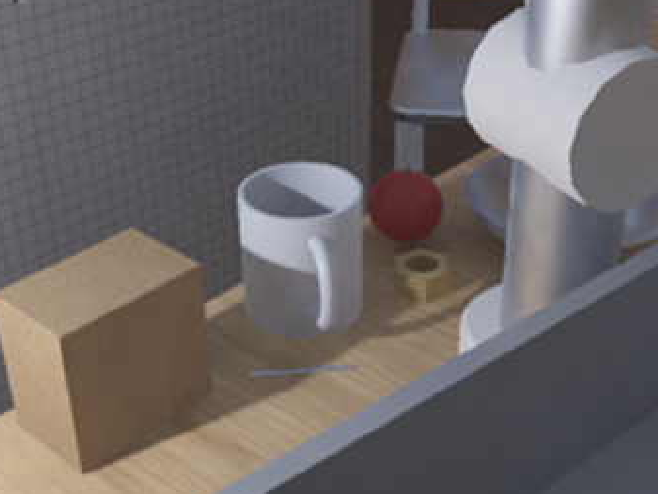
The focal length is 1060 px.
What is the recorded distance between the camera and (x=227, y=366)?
0.706m

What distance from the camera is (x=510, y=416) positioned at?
542 millimetres

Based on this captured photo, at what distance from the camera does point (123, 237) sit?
25.97 inches

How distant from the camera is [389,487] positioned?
19.46 inches
